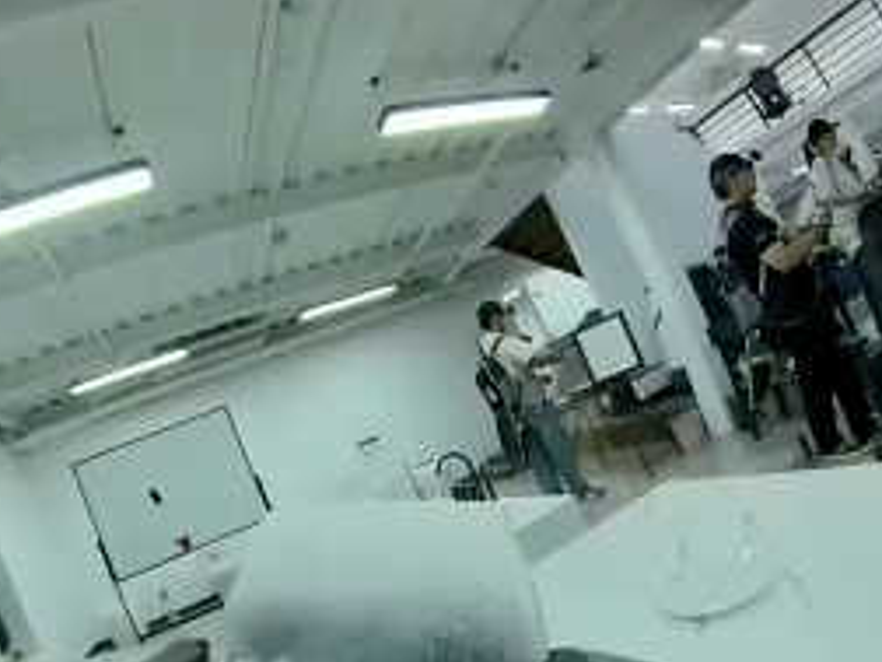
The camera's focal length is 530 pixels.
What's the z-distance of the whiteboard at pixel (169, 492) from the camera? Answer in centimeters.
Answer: 368.1 cm
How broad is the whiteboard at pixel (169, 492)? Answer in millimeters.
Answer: 1216 mm
